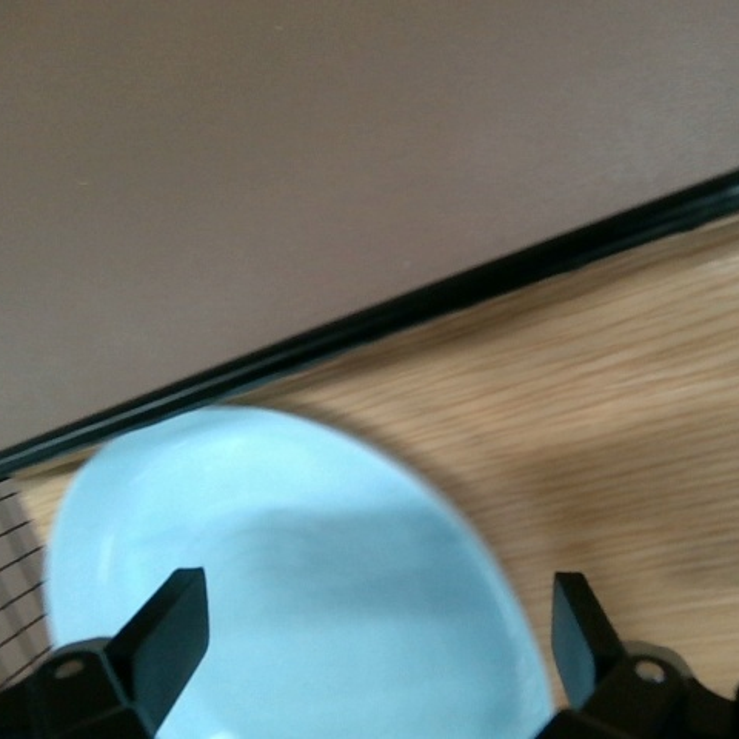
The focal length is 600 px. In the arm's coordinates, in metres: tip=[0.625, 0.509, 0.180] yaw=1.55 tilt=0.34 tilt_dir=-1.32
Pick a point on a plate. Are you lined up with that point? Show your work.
Plate: at (365, 616)
Going straight down, the gripper lands at: (417, 545)
Gap right in the image ≈ -0.020 m
Gap up in the image ≈ -0.030 m
Image right, in the arm's axes = (cos(yaw), sin(yaw)) = (cos(1.55), sin(1.55)) = (0.021, 1.000)
Image up, in the arm's axes = (-sin(yaw), cos(yaw)) = (-1.000, 0.021)
Move = gap right × image right + gap up × image up = -0.020 × (0.021, 1.000) + (-0.030) × (-1.000, 0.021) = (0.030, -0.021) m
Target = tip + move = (0.625, 0.509) + (0.030, -0.021) = (0.655, 0.488) m
Length of the move = √(0.030² + (-0.021)²) = 0.037 m
Lined up (within 0.02 m)? 0.037 ≥ 0.02, so no
